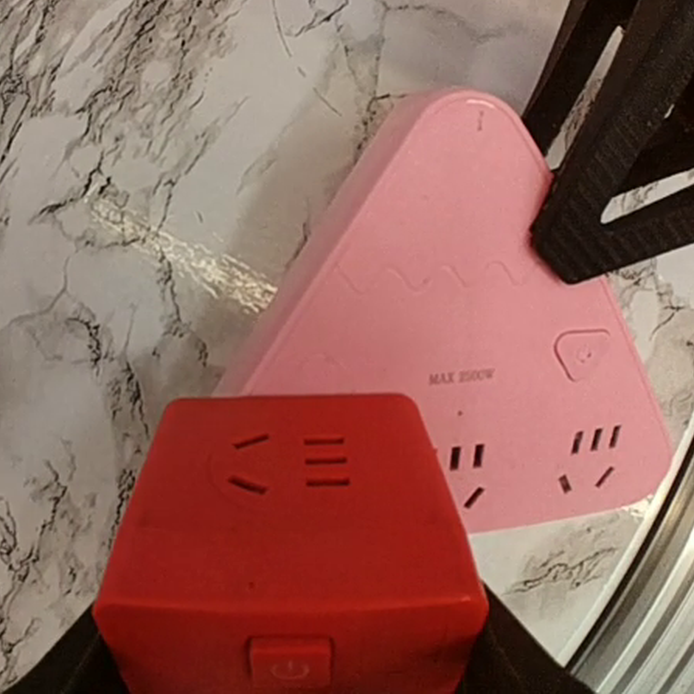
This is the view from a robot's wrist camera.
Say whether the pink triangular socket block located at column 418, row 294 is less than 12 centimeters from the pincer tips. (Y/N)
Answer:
Y
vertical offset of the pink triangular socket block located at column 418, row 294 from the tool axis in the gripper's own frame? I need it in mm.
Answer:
up 48
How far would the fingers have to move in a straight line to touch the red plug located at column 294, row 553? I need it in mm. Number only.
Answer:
32
